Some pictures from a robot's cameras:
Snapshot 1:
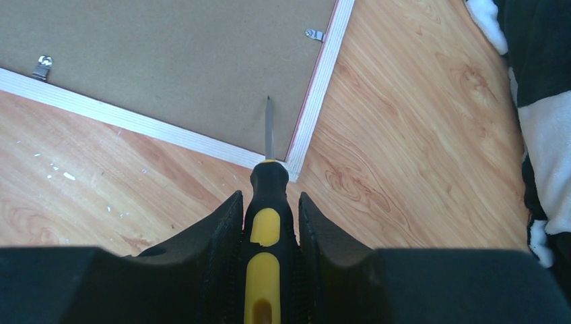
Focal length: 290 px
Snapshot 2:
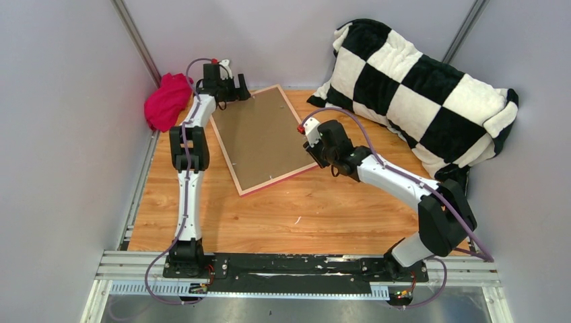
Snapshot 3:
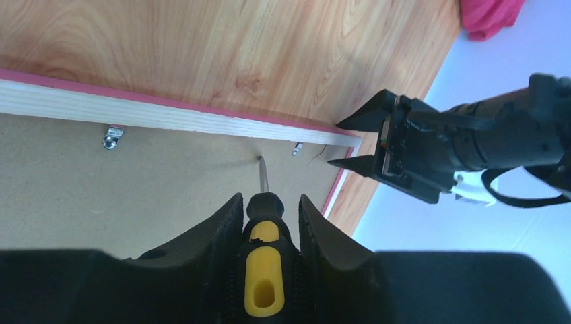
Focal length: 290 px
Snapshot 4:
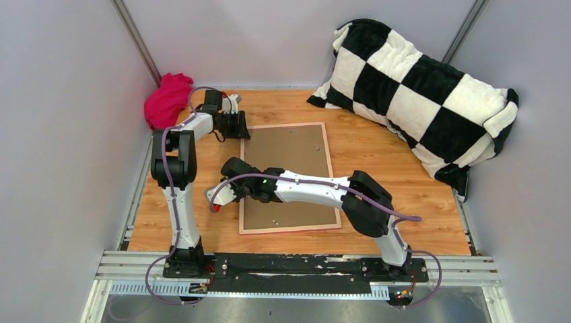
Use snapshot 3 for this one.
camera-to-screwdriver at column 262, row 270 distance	0.088 m
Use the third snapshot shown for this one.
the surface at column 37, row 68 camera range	0.137 m
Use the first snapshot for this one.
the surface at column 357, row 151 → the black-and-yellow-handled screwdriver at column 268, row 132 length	0.094 m
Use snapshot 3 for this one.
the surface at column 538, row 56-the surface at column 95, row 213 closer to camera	The surface at column 95, row 213
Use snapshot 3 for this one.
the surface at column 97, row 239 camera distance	0.191 m
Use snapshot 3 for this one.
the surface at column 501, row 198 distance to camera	0.285 m
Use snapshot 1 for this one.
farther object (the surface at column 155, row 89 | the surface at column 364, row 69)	The surface at column 364, row 69
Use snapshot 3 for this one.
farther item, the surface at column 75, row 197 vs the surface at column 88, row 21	The surface at column 75, row 197
